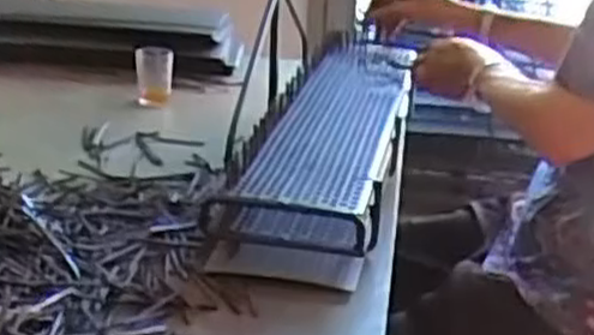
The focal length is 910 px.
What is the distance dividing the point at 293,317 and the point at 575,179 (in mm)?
311

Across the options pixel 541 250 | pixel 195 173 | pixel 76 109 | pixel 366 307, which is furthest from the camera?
pixel 76 109

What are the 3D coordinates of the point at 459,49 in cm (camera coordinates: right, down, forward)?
(19.3, -14.1, 111.3)

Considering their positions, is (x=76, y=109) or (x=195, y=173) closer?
(x=195, y=173)

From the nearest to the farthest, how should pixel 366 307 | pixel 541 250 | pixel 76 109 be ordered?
pixel 366 307 → pixel 541 250 → pixel 76 109

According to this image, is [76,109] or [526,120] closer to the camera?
[526,120]

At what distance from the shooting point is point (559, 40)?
136.9cm

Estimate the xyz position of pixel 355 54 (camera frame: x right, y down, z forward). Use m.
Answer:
(0.083, -0.161, 1.314)

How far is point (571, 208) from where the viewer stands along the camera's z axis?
914mm

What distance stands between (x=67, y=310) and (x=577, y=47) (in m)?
0.504

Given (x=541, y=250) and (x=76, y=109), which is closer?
(x=541, y=250)

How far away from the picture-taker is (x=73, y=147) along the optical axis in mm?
1201

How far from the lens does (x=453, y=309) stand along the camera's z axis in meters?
0.911

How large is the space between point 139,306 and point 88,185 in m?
0.320

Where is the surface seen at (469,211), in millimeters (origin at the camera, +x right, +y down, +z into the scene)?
(221, 57, 1188)

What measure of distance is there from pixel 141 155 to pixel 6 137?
8.13 inches

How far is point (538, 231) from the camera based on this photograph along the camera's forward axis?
3.227ft

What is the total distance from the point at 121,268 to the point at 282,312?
6.28 inches

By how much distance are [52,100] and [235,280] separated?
774 millimetres

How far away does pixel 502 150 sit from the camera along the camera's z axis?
2.575 metres

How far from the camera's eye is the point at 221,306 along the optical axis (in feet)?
2.645

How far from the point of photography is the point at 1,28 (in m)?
1.555

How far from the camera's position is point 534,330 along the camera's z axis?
89.2cm
